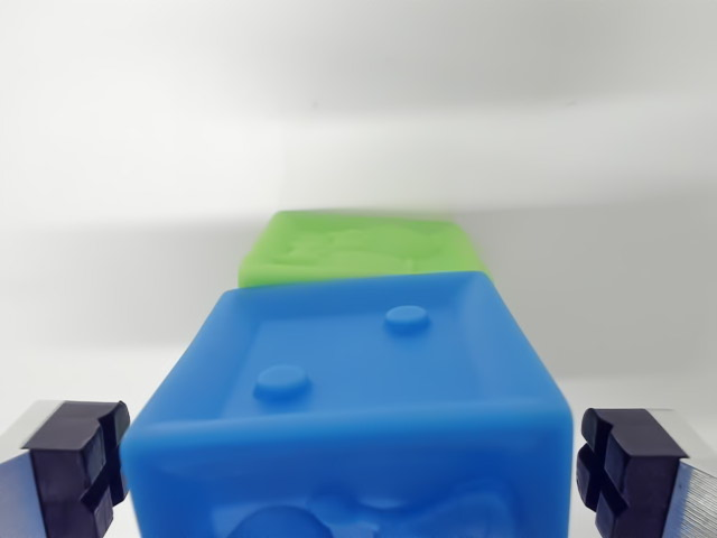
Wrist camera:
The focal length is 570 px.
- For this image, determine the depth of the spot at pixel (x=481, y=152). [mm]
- Maybe 160 millimeters.
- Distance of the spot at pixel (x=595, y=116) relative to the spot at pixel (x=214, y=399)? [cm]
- They're about 13.1 centimeters apart.
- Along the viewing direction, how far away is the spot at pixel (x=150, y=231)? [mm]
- The depth is 168 millimeters.
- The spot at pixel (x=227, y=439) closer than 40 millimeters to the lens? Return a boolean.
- False
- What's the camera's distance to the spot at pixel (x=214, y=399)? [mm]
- 75 millimeters.
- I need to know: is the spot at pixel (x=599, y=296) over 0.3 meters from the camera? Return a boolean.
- False
